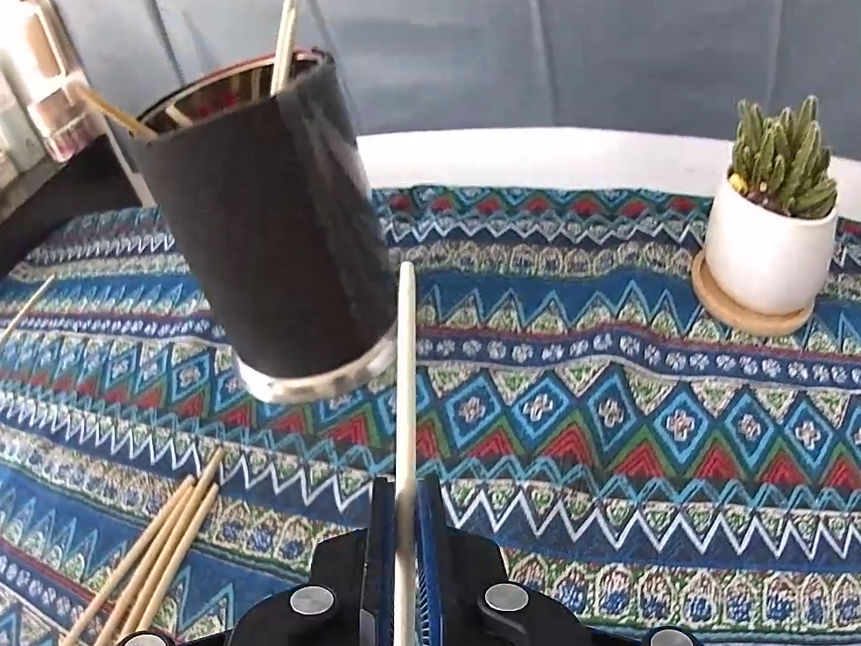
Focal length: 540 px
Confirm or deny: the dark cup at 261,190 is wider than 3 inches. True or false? True.
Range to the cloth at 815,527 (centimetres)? 17.5 centimetres.
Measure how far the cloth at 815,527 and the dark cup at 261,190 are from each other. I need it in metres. 0.284 metres.
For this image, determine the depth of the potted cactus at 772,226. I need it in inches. 8.3 inches.
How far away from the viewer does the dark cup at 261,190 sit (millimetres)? 214 millimetres.
